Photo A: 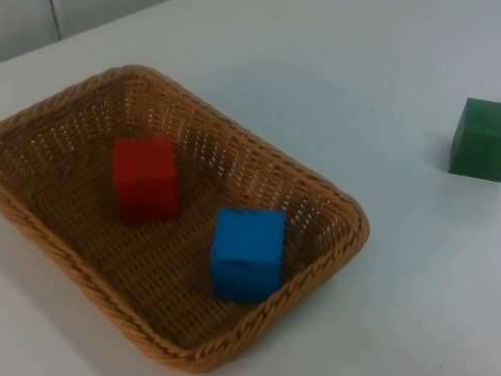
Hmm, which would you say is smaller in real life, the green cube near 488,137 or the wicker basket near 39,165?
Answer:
The green cube.
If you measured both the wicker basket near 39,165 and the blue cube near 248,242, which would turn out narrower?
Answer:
The blue cube.
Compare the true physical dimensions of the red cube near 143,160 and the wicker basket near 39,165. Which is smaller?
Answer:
The red cube.
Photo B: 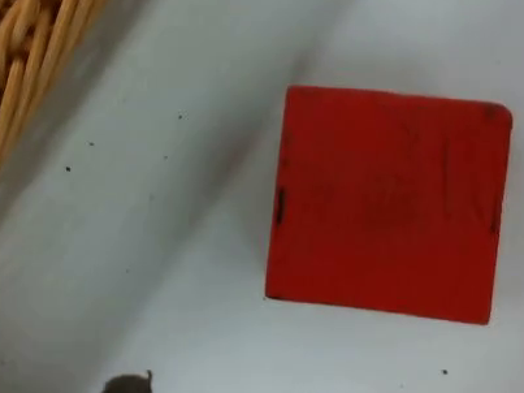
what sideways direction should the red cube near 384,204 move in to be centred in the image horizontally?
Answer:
Left.
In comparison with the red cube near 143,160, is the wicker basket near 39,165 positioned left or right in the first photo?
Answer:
Left.
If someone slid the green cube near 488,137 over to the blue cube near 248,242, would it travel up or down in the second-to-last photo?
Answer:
Down.
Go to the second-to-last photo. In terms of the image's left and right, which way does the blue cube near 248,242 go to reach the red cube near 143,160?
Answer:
Left.
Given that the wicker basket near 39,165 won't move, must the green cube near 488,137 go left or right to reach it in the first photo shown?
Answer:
Left.
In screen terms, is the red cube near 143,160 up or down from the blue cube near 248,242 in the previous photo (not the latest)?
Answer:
Up.
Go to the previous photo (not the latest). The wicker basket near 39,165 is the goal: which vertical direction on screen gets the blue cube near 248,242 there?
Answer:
Up.
